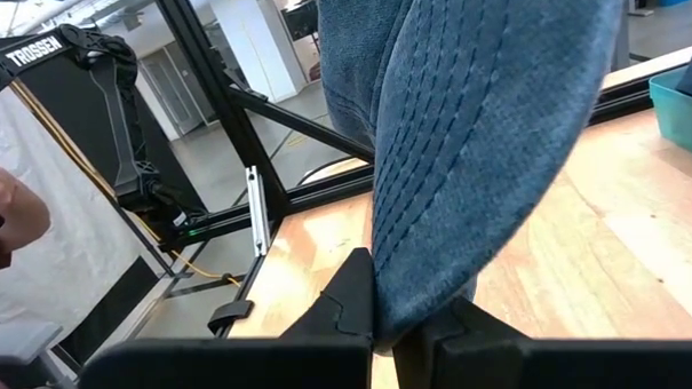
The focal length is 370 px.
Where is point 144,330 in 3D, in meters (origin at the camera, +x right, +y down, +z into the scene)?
(-1.193, 0.803, 2.146)

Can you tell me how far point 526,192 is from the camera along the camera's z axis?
6.0 cm

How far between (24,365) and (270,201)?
665mm

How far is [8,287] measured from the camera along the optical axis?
171.2cm

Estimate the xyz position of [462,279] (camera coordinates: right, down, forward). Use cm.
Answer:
(2.1, 1.6, 6.8)

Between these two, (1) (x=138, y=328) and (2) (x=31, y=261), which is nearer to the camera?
(2) (x=31, y=261)

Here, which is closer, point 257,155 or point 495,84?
point 495,84

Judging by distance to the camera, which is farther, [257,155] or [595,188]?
[257,155]

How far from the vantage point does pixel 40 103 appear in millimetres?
2069

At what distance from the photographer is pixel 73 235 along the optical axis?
2.070 m

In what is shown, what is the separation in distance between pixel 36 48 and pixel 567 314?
30.44 inches

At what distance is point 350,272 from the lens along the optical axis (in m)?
0.085

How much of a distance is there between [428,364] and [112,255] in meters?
2.686

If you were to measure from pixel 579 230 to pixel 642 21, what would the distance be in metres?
4.145

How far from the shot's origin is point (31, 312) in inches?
69.67

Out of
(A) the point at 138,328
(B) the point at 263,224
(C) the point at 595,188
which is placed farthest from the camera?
(A) the point at 138,328

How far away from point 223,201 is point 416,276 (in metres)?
3.617

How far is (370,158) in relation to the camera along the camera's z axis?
606 millimetres

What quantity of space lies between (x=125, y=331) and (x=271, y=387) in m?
2.620

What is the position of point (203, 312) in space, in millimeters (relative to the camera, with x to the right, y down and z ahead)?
(-810, 670, 2065)

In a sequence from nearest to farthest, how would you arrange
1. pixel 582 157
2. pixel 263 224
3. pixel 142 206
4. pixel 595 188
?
pixel 595 188, pixel 582 157, pixel 263 224, pixel 142 206

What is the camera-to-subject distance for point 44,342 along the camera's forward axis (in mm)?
799

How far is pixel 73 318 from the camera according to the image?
6.391 ft
